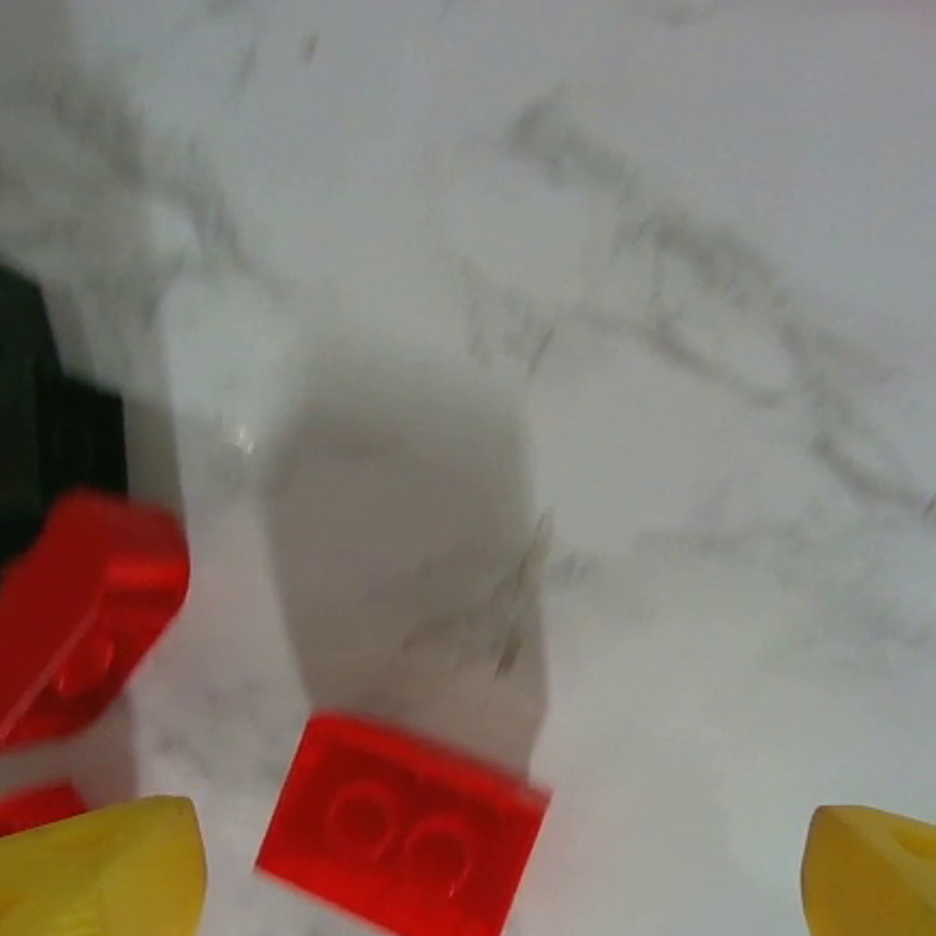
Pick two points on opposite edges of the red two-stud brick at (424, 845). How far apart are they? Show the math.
Actual size ≈ 4.9 cm
Edges: (281, 789), (520, 883)
Size in the image = sqrt((520 - 281)^2 + (883 - 789)^2) = 257 px
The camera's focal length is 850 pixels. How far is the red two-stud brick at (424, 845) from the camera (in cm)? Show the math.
Depth = focal length * actual size / size in the image = 850 * 4.9 / 257 = 16.2 cm
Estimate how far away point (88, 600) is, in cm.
16.1
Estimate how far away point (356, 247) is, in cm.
19.3
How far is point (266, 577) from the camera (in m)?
0.189
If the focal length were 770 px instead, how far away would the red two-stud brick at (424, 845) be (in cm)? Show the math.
Depth = focal length * actual size / size in the image = 770 * 4.9 / 257 = 14.7 cm
